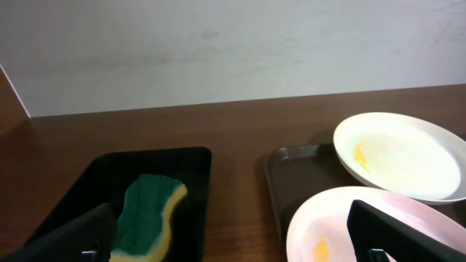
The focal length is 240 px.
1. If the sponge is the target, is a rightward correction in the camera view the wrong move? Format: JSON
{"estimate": "yes"}
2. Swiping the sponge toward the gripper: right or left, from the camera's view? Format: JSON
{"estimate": "right"}
